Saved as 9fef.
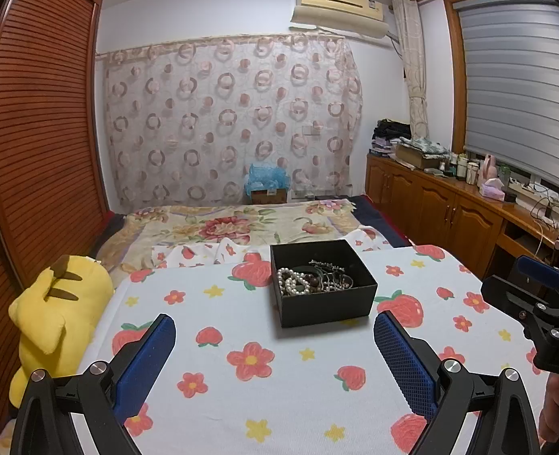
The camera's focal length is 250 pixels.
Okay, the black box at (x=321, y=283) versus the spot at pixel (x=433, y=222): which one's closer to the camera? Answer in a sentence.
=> It's the black box at (x=321, y=283).
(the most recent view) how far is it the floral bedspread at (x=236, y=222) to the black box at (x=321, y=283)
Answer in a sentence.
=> It's about 100 cm.
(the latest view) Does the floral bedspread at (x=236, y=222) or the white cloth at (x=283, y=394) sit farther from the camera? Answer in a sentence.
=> I think the floral bedspread.
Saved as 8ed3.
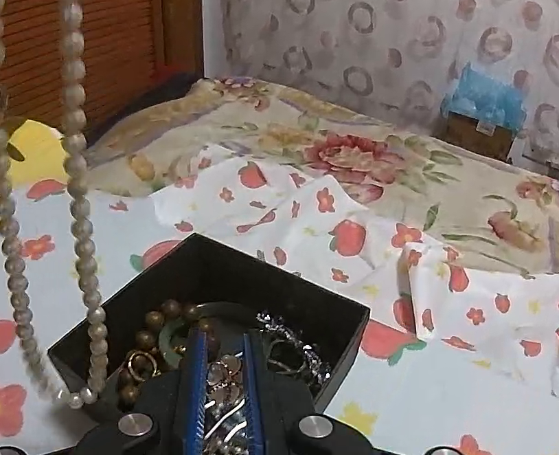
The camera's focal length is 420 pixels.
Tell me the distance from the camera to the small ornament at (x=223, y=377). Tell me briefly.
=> 23 cm, roughly.
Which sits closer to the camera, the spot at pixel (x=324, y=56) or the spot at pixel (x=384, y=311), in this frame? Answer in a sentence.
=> It's the spot at pixel (x=384, y=311).
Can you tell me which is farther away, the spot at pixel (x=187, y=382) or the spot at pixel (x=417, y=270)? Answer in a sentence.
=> The more distant is the spot at pixel (x=417, y=270).
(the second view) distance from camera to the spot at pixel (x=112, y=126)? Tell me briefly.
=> Looks like 106 cm.
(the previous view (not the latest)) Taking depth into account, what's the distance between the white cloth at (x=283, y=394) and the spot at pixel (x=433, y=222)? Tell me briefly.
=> roughly 165 cm
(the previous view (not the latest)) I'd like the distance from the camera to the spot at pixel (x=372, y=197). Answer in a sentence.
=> I'd estimate 233 cm.
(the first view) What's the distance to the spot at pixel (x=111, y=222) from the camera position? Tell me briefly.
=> Depth: 110 cm.
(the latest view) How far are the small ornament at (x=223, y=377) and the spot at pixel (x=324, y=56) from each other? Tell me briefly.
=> About 202 cm apart.
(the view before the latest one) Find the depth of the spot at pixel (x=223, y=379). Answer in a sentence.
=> The depth is 23 cm.
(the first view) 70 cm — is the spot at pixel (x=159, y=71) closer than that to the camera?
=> No
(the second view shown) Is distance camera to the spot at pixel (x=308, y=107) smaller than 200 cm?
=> Yes
